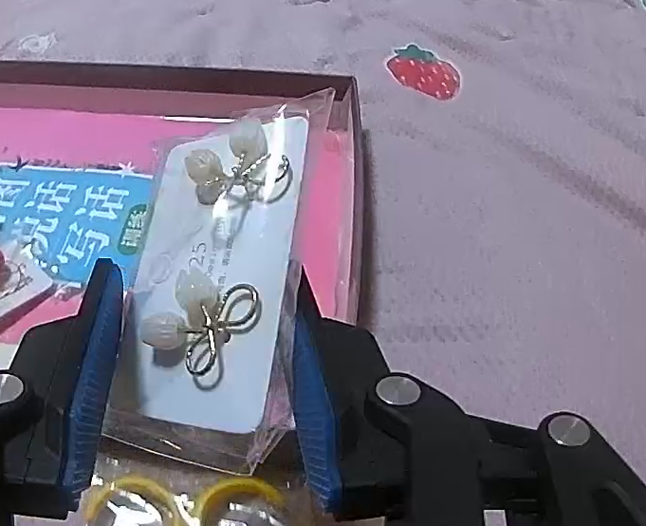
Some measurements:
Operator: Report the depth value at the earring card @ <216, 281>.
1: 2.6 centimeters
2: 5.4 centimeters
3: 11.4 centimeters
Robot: 3: 11.4 centimeters
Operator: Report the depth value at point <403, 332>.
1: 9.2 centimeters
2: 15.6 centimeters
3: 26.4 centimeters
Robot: 3: 26.4 centimeters
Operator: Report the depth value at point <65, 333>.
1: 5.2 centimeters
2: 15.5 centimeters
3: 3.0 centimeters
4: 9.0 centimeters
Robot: 4: 9.0 centimeters
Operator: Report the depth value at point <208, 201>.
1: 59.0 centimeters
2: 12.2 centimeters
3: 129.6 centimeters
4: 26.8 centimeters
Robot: 2: 12.2 centimeters
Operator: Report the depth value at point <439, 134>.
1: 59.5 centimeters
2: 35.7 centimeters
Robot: 2: 35.7 centimeters
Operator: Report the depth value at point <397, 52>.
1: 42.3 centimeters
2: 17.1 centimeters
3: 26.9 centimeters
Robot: 1: 42.3 centimeters
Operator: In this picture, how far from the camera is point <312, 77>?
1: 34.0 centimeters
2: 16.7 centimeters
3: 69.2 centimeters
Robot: 1: 34.0 centimeters
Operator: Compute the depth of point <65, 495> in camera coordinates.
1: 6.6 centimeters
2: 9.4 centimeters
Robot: 1: 6.6 centimeters
